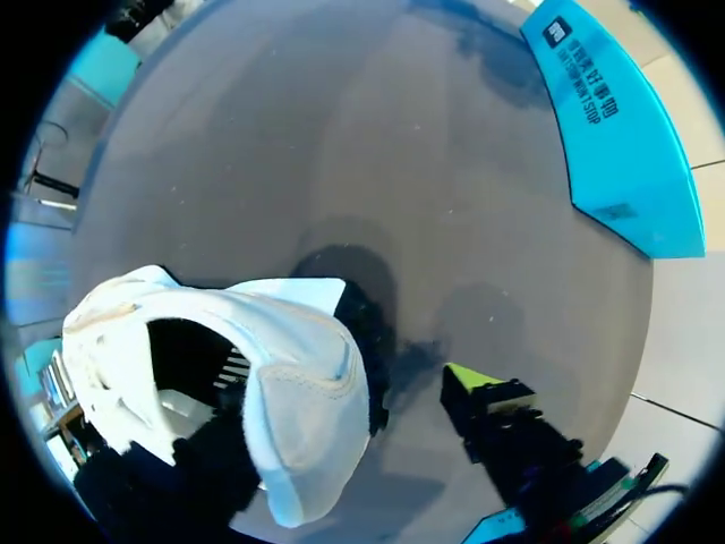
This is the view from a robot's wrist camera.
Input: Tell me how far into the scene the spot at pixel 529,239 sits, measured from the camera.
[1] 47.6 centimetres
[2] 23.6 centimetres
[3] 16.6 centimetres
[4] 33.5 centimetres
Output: [3]
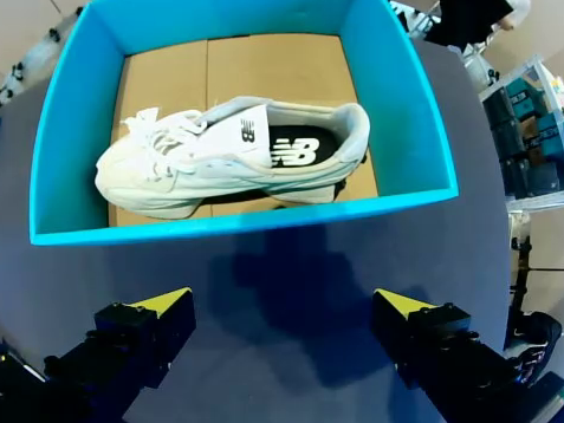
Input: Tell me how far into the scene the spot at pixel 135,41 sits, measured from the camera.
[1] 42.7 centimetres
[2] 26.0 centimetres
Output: [2]
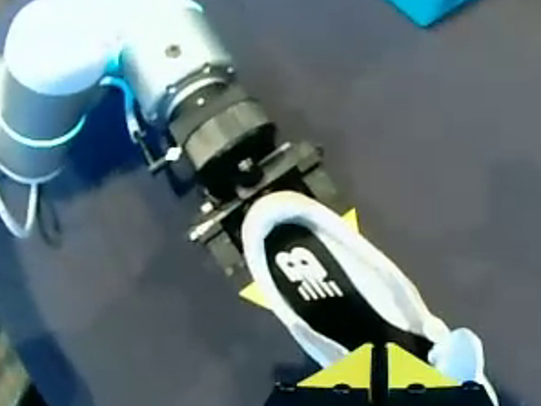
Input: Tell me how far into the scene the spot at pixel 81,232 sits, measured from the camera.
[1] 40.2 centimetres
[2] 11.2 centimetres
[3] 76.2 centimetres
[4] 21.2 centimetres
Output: [1]
